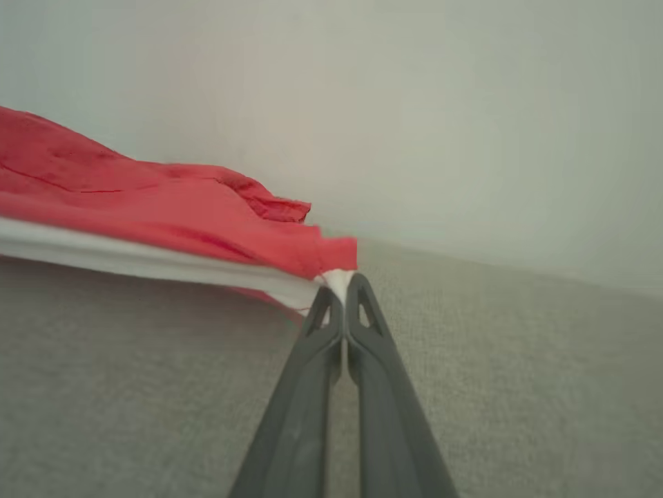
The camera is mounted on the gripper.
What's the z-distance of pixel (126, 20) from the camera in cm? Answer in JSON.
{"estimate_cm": 40.3}
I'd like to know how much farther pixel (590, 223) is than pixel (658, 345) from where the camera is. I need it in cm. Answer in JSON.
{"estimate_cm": 19.1}
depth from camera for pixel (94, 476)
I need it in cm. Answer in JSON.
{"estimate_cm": 9.8}
